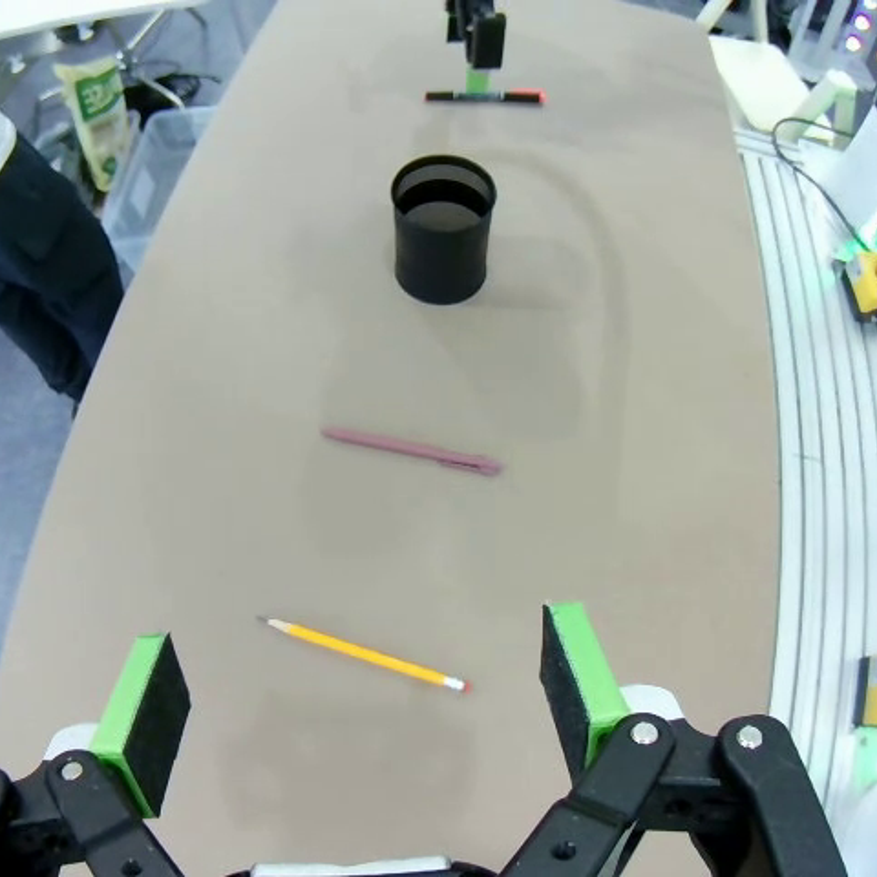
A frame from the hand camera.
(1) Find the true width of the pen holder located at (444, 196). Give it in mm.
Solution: roughly 71 mm
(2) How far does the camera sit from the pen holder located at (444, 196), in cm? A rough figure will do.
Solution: roughly 52 cm
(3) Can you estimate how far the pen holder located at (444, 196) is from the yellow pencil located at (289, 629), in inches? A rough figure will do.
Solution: roughly 14 in
